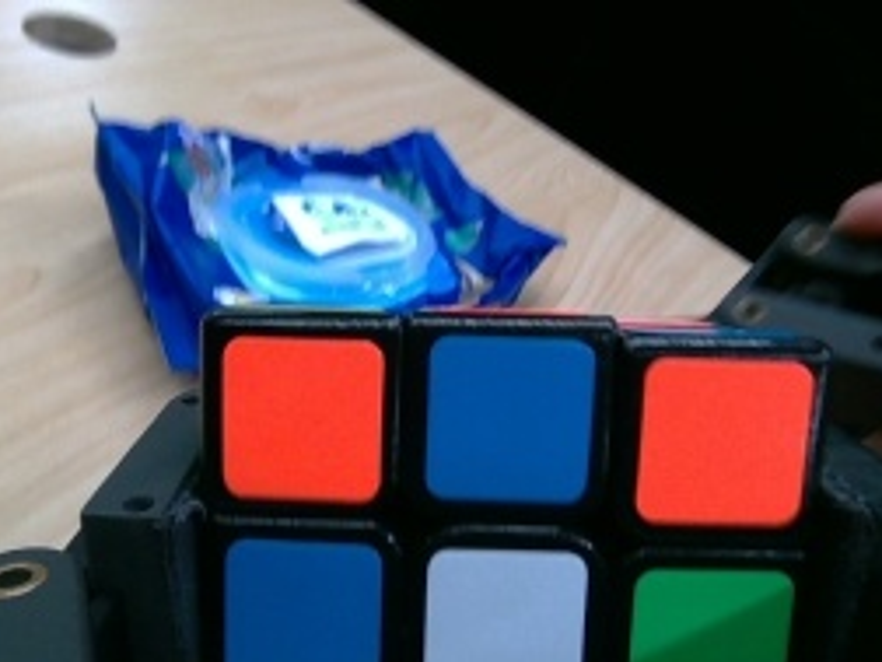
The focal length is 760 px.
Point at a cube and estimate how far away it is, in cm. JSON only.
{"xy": [505, 562], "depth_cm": 7.5}
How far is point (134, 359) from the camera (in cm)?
27.9
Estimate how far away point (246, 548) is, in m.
0.08
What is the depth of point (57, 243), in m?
0.31
